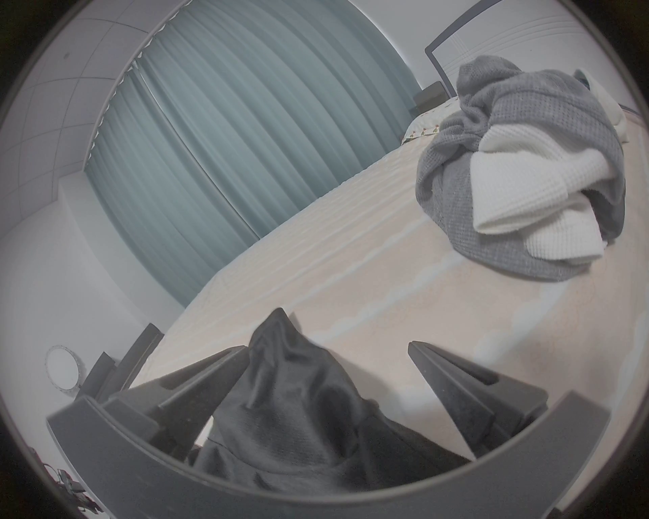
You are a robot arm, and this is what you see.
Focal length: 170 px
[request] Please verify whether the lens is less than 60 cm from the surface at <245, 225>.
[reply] no
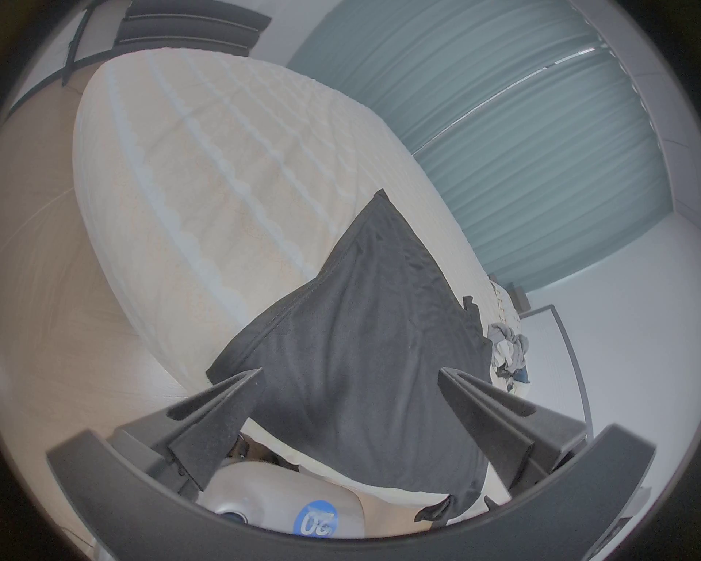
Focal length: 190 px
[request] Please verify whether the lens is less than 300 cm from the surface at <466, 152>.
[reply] yes
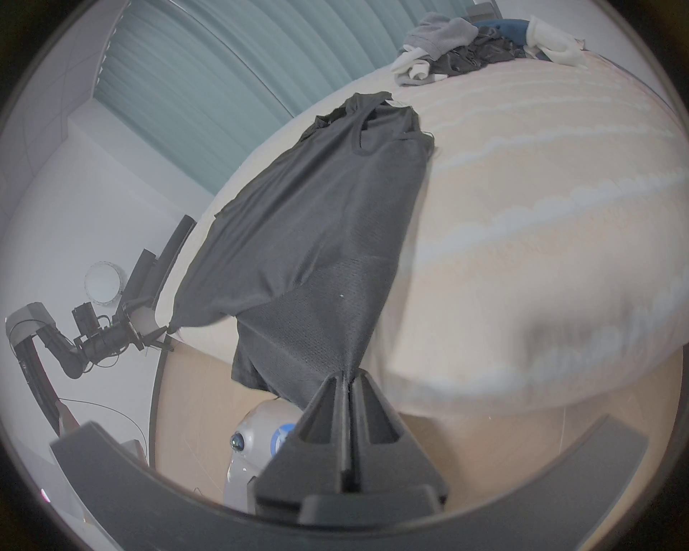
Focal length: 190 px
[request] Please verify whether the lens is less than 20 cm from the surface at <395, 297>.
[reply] yes
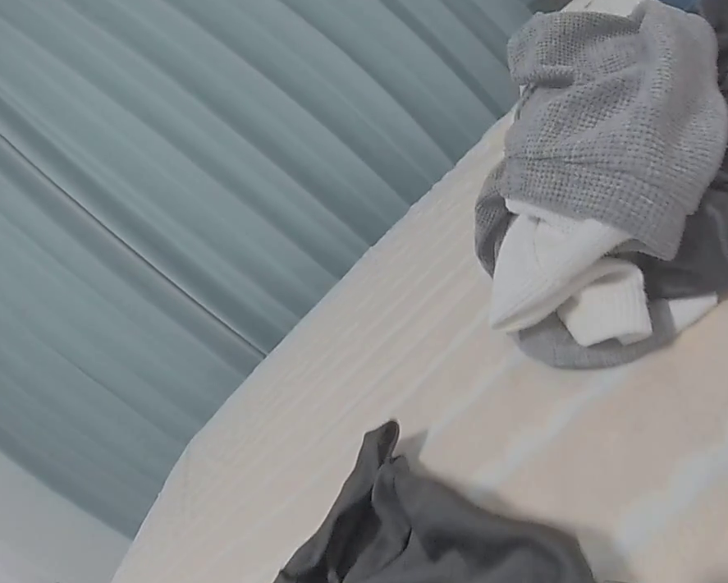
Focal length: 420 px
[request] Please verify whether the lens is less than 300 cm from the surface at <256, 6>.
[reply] yes
